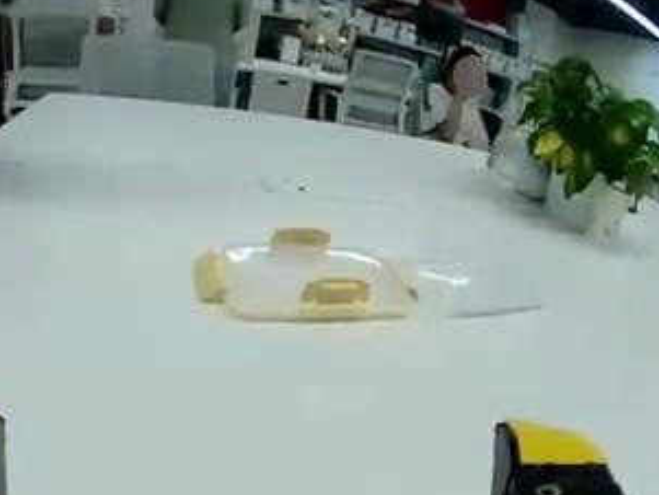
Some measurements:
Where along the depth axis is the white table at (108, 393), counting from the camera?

10 in

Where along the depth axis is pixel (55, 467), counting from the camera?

7 in

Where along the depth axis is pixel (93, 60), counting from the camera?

48 in

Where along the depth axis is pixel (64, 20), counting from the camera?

73 in

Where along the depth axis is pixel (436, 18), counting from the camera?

166 in

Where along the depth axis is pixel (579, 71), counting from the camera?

32 in

